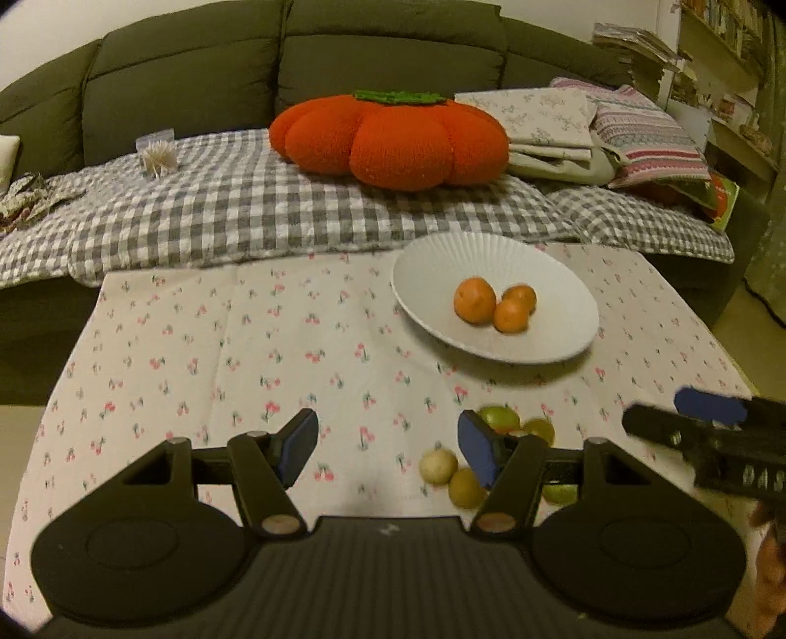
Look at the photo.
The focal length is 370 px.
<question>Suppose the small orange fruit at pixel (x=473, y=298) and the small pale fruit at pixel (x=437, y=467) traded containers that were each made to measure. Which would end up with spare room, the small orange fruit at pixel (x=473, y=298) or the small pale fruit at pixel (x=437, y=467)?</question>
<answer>the small pale fruit</answer>
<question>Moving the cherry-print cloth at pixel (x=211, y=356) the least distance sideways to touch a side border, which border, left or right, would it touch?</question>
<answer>left</answer>
